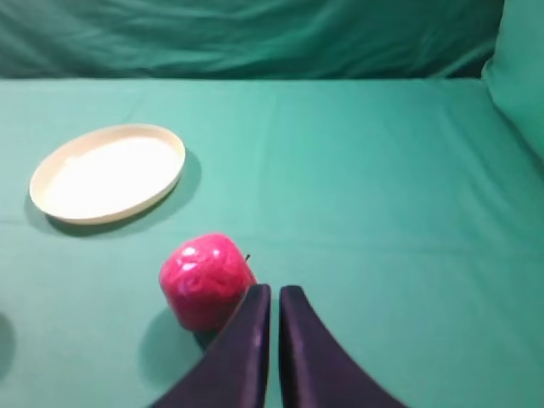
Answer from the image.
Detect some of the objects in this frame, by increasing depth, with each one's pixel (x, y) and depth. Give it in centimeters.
red apple: [204, 281]; 31.2 cm
white oval plate: [111, 173]; 53.8 cm

